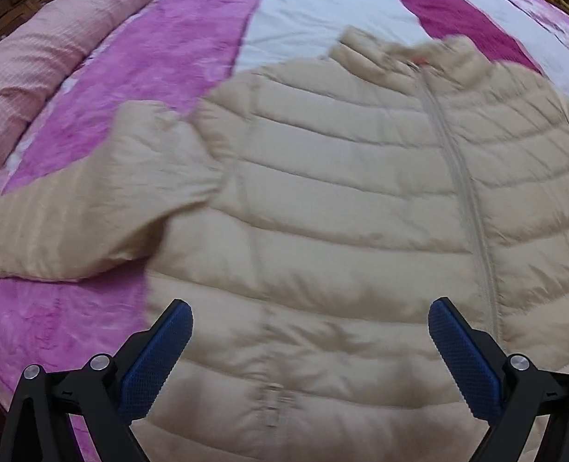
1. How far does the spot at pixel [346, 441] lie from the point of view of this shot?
Its depth is about 11.5 cm.
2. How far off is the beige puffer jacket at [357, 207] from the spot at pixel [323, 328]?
I get 8.1 cm.
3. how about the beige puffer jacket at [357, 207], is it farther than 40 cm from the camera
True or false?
False
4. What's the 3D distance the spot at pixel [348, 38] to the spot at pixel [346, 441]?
About 35.6 cm.
